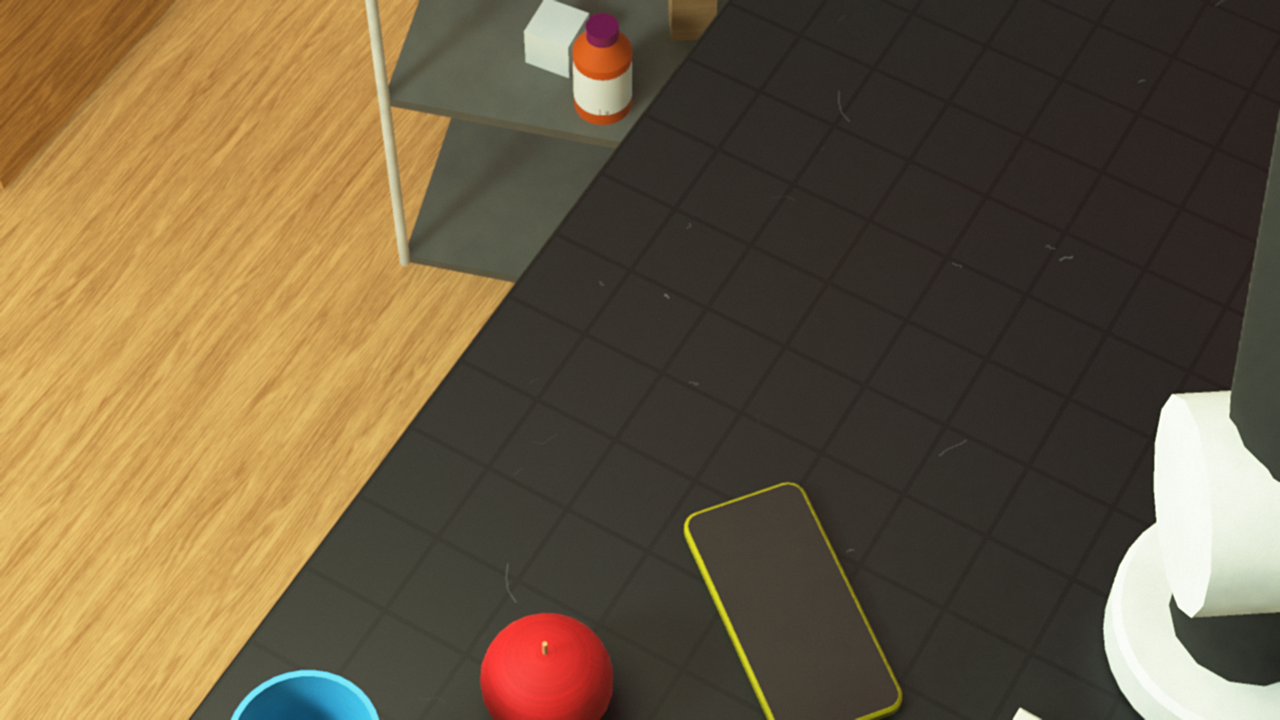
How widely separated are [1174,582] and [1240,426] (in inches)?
4.11

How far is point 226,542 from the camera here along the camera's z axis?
2.44m

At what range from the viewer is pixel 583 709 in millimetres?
1300

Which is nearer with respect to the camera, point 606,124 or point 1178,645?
point 1178,645

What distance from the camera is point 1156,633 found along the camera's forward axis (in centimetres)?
133.8

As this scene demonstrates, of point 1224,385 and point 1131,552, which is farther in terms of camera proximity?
point 1224,385

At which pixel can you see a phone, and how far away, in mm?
(791, 609), 1374 mm

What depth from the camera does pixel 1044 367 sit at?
4.814 ft

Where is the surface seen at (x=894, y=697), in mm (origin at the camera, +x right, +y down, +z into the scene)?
(134, 178, 1347)

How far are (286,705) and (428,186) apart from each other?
1422 millimetres

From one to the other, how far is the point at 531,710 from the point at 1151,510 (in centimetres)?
37.3

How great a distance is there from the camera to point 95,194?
2.65 meters

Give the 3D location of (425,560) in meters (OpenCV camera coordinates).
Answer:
(-0.117, 0.110, 1.398)

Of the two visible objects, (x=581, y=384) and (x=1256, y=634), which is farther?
(x=581, y=384)

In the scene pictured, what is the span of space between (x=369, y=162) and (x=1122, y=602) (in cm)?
147.4

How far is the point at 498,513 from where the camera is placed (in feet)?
4.64

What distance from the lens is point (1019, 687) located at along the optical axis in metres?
1.36

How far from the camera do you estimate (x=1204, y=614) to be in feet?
4.02
